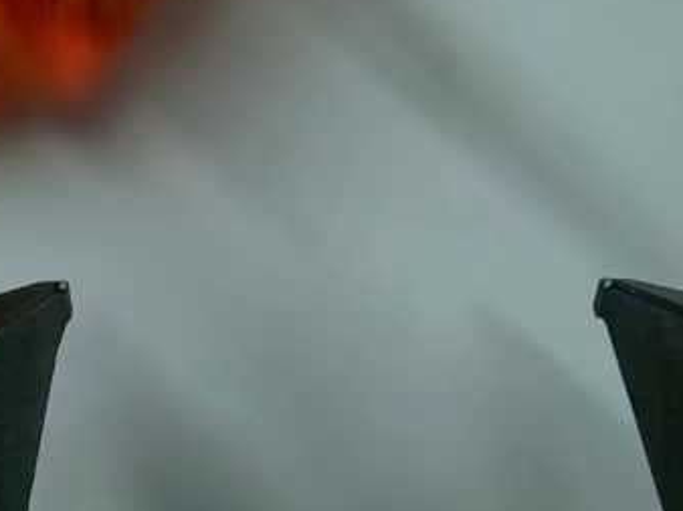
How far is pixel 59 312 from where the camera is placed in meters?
0.097

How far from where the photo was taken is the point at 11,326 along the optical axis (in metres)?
0.079

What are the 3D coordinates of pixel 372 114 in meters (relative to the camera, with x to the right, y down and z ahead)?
(0.006, -0.028, 0.158)

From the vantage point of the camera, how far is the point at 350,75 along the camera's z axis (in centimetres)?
15.9

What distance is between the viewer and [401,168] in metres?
0.156

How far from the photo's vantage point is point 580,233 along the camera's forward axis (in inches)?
6.17

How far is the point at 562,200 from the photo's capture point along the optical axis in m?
0.158

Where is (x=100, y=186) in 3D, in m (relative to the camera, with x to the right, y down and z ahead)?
(-0.044, -0.013, 0.142)

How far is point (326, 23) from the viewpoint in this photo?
0.527 feet

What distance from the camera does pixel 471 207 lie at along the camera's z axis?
6.13 inches

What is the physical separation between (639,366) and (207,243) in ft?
0.249

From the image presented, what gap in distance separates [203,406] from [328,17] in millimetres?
81

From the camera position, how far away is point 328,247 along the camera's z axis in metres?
0.148

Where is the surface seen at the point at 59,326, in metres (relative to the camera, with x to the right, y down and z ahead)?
(-0.035, 0.009, 0.097)
